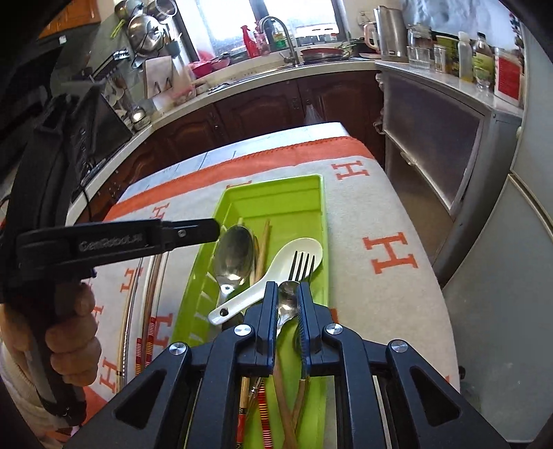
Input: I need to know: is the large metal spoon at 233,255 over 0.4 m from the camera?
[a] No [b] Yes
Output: [a] No
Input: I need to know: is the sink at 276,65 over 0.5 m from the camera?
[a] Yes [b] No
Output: [a] Yes
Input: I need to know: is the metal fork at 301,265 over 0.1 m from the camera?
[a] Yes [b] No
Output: [a] Yes
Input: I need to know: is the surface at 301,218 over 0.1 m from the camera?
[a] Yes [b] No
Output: [a] Yes
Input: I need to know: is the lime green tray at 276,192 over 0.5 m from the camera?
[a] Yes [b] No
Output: [b] No
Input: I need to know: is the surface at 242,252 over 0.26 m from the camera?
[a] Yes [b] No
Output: [b] No
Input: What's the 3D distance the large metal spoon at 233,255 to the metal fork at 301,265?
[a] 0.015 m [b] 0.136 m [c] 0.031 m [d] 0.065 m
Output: [d] 0.065 m
